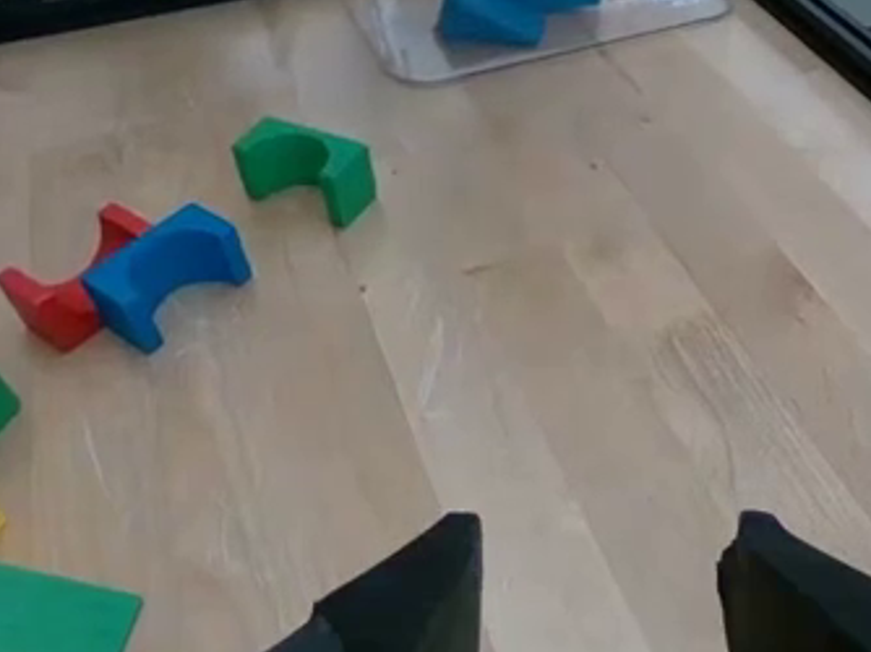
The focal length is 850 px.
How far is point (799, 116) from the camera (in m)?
0.459
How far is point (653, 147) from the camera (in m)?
0.442
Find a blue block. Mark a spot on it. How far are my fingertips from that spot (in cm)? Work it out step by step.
Where the fingertips would meet: pixel (615, 541), depth ≈ 10.9 cm
Blue block: pixel (189, 251), depth ≈ 36.8 cm
Ahead = object depth - fingertip depth = 36.8 - 10.9 = 25.9 cm
Right of the fingertips ≈ -16.1 cm
Down from the fingertips ≈ -8.2 cm
Distance = √(ahead² + right² + down²) = √(25.9² + (-16.1)² + (-8.2)²) = 31.6 cm
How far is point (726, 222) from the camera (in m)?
0.403
